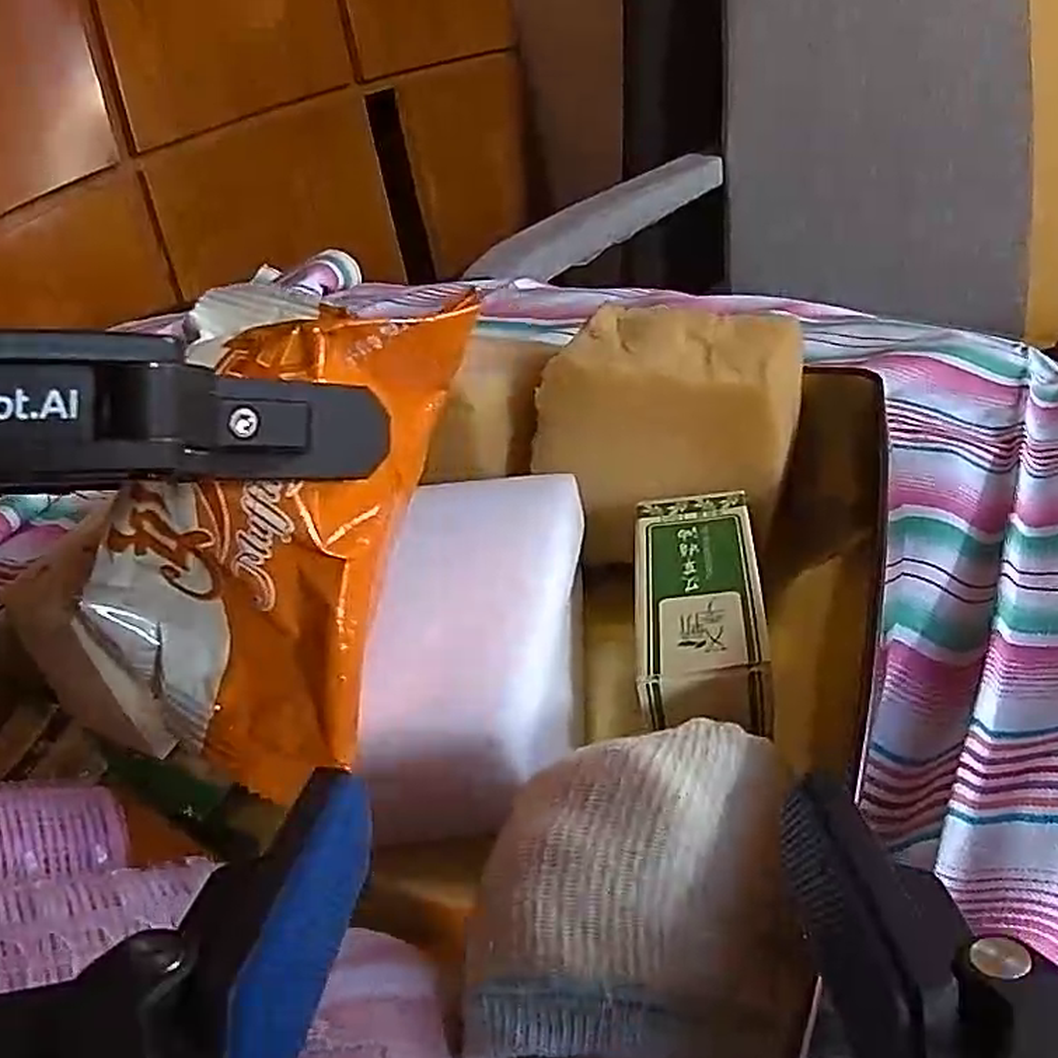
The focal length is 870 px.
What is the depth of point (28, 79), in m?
0.69
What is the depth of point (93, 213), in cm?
81.1
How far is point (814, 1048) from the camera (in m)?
0.15
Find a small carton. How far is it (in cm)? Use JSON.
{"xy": [704, 643], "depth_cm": 19.3}
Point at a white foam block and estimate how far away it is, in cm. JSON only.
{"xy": [471, 649], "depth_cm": 19.1}
